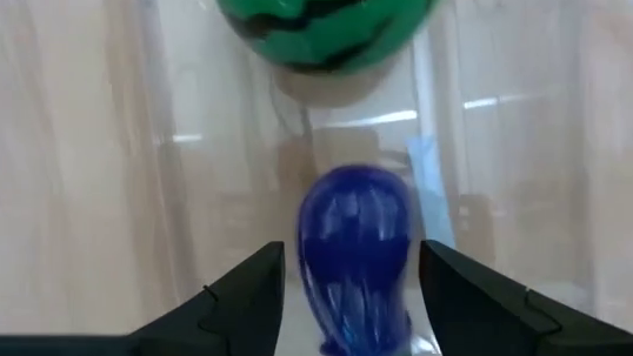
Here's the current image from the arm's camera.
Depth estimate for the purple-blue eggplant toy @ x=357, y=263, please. It's roughly 10.1 cm from the lens.
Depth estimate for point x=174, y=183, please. It's roughly 13.7 cm from the lens.
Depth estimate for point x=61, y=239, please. It's roughly 13.9 cm from the lens.
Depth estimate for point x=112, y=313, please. It's roughly 13.9 cm from the lens.
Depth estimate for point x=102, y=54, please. It's roughly 13.6 cm from the lens.
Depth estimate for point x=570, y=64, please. It's roughly 13.0 cm from the lens.
